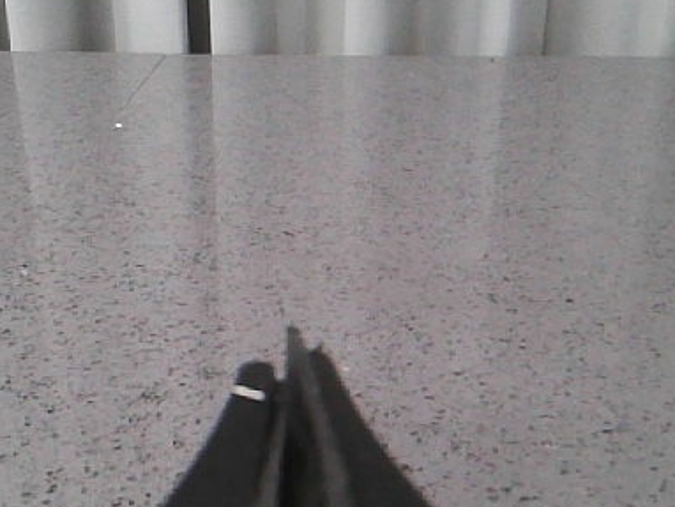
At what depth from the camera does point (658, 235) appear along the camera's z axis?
41.0 centimetres

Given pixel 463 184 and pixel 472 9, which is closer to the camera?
pixel 463 184

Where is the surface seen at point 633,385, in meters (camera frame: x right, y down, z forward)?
(0.097, 0.043, 0.301)

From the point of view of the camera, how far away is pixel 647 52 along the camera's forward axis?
728 millimetres

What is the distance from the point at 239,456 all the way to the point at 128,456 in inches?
7.19

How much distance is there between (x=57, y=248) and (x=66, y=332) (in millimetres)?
75

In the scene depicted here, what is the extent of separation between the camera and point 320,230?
0.405 meters

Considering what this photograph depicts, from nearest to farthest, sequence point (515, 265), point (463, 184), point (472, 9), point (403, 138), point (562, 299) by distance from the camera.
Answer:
point (562, 299)
point (515, 265)
point (463, 184)
point (403, 138)
point (472, 9)

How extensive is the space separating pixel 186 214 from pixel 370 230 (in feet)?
0.294

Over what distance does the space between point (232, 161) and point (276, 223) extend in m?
0.091

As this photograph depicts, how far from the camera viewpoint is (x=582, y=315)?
34.3 centimetres

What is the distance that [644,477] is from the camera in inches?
10.25

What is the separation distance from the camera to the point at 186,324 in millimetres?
327

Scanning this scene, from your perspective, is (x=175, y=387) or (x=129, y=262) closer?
(x=175, y=387)

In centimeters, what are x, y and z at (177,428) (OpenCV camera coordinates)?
(-5.0, 5.4, 27.2)

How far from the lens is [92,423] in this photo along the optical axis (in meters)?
0.272

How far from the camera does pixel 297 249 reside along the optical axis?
0.387 meters

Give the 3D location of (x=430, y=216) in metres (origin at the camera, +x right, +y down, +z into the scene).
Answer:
(0.045, -0.018, 0.425)

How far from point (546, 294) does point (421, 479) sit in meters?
0.126

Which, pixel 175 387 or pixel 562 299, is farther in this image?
pixel 562 299

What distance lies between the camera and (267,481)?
0.084 m

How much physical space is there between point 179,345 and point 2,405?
0.064 m

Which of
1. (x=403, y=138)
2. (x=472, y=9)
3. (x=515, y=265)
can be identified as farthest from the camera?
(x=472, y=9)
